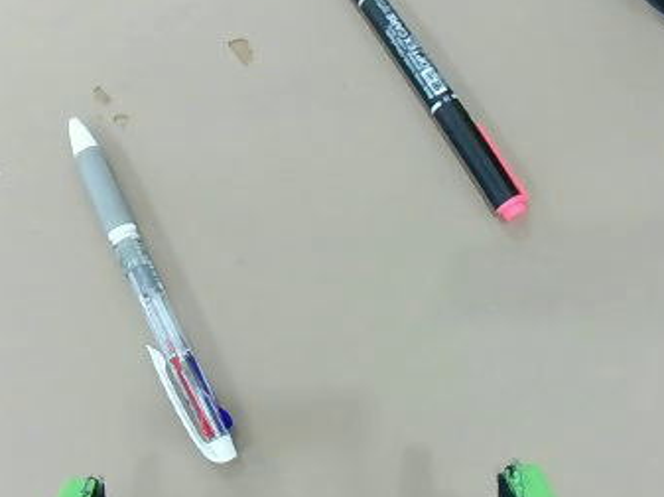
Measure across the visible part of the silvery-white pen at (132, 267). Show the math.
Real span ~ 13.7 cm
Edges: (69, 135), (226, 463)
Span in the image = sqrt((226 - 69)**2 + (463 - 135)**2) = 364 px
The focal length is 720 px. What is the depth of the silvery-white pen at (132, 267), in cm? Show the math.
Distance from the camera = focal length * real span / span in the image = 720 * 13.7 / 364 = 27.1 cm
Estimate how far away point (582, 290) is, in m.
0.24
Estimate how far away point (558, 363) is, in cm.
23.6
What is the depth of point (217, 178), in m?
0.26
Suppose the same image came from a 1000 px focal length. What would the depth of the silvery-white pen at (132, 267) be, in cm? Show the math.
Distance from the camera = focal length * real span / span in the image = 1000 * 13.7 / 364 = 37.6 cm
